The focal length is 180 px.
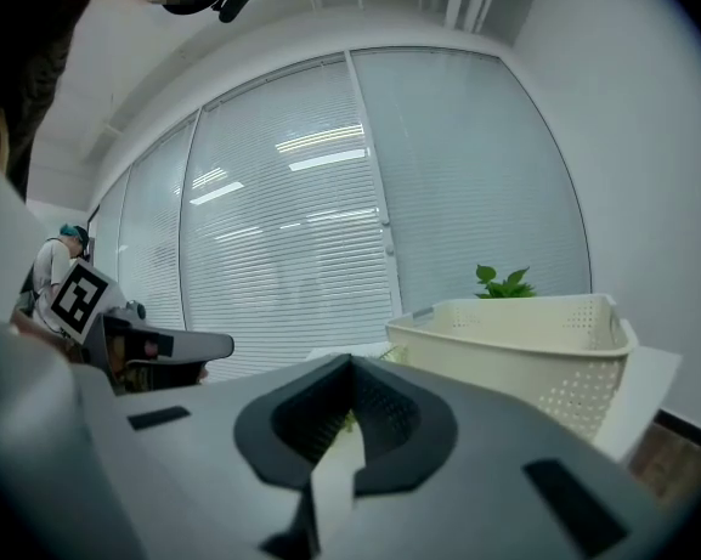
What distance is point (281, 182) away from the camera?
2.349ft

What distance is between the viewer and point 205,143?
0.80 metres

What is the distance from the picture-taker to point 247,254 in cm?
74.4

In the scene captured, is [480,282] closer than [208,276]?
Yes

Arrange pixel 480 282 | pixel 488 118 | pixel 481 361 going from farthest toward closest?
pixel 488 118 → pixel 480 282 → pixel 481 361

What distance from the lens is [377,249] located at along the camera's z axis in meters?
0.66

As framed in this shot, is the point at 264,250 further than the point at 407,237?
Yes

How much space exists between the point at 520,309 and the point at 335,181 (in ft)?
2.39

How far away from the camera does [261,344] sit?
74.1cm

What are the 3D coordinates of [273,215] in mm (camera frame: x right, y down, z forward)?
(-326, -269, 721)

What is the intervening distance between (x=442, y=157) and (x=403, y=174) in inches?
7.64

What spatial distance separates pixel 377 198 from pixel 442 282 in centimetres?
40.0

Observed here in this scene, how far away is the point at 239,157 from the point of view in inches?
29.63

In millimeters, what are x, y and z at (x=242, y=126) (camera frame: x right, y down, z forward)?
(-622, -848, 757)

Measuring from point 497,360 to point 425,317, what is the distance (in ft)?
0.81

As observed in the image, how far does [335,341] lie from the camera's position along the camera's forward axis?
69.0 centimetres

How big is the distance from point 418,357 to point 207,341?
0.28 metres

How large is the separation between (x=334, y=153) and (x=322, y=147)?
0.230ft

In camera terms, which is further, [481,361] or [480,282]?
[480,282]

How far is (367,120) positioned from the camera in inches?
25.41

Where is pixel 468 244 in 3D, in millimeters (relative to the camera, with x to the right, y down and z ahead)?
(446, -130, 611)

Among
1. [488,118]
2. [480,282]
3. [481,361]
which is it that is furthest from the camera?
[488,118]

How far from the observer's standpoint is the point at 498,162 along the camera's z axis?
0.57 meters
